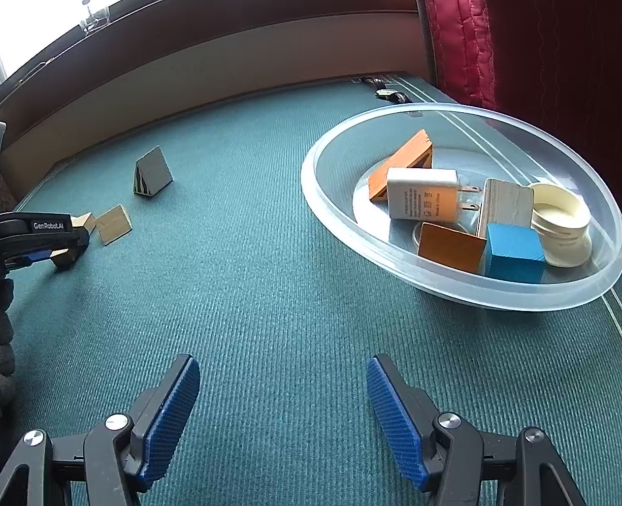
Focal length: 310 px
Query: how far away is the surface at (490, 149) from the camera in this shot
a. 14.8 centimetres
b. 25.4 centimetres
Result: b
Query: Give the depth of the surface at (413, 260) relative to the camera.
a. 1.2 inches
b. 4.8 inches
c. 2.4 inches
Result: b
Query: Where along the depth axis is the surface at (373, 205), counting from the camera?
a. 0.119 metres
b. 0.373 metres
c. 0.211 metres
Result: c
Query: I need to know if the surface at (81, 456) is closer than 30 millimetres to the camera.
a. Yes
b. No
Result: b
